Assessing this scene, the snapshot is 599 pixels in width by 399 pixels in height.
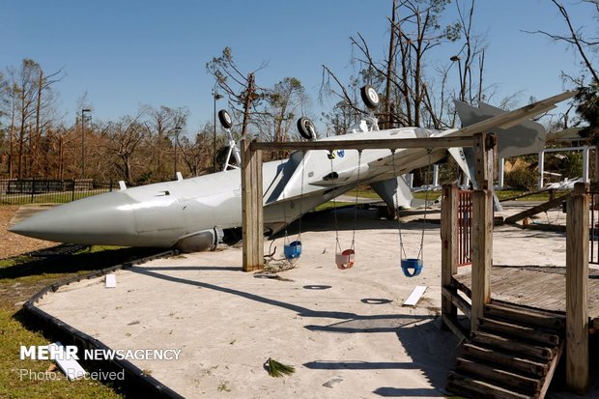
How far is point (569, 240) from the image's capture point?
4281 mm

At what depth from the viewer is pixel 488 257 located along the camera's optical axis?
5004 millimetres

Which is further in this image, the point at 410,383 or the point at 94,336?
the point at 94,336

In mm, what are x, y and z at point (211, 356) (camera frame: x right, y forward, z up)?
(-1028, 5500, -1820)

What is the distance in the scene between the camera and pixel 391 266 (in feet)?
35.1

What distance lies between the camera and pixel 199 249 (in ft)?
40.2

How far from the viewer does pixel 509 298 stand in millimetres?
5117

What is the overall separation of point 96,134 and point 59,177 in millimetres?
12459

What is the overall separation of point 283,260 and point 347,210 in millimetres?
12225

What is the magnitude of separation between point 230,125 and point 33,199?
64.5 feet

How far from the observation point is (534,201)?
27.1 meters

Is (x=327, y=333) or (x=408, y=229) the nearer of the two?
(x=327, y=333)

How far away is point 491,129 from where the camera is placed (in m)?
12.3

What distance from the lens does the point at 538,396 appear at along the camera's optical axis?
4027 millimetres

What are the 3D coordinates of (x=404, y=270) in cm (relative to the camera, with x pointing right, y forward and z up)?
(154, 696, -104)

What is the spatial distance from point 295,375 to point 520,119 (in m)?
8.03

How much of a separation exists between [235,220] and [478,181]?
7.54 m

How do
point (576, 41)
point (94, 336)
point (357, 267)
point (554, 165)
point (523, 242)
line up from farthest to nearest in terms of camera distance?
point (554, 165), point (576, 41), point (523, 242), point (357, 267), point (94, 336)

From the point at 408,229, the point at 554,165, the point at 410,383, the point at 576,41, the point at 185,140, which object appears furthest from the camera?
the point at 185,140

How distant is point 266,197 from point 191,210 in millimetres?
2353

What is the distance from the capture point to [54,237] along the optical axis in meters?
9.58

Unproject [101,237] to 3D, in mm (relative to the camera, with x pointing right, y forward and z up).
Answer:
(-4224, 10109, -806)

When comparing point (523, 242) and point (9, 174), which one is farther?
point (9, 174)
